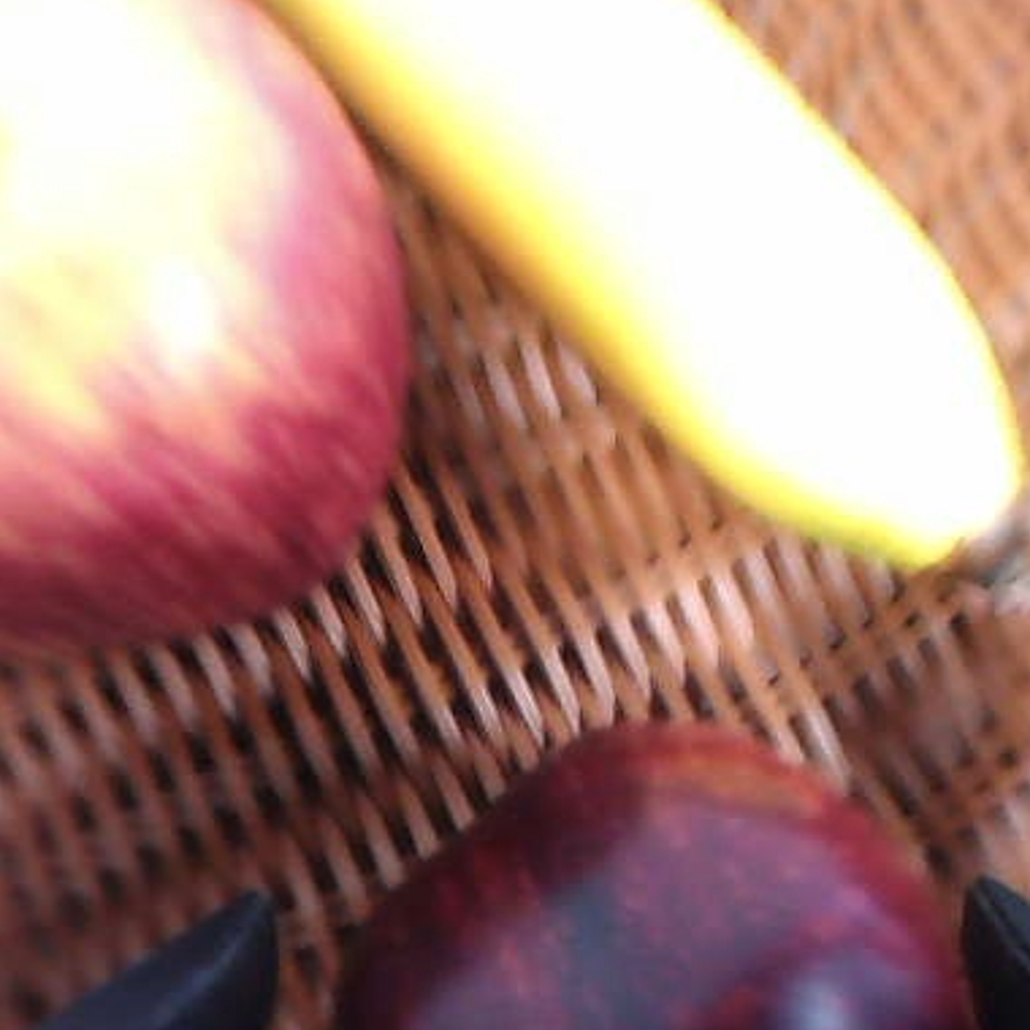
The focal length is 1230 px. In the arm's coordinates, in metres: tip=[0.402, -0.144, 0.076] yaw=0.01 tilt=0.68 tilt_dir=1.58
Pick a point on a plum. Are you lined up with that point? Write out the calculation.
Plum: pixel (657, 1015)
Going straight down, the gripper lands at: (634, 920)
Gap right in the picture ≈ 0.001 m
Gap up in the picture ≈ -0.009 m
Picture right, in the arm's axes = (cos(yaw), sin(yaw)) = (cos(0.01), sin(0.01)) = (1.000, 0.010)
Picture up, in the arm's axes = (-sin(yaw), cos(yaw)) = (-0.010, 1.000)
Move = gap right × picture right + gap up × picture up = 0.001 × (1.000, 0.010) + (-0.009) × (-0.010, 1.000) = (0.001, -0.009) m
Target = tip + move = (0.402, -0.144) + (0.001, -0.009) = (0.403, -0.153) m
Length of the move = √(0.001² + (-0.009)²) = 0.009 m
Lined up (within 0.02 m)? 0.009 < 0.02, so yes
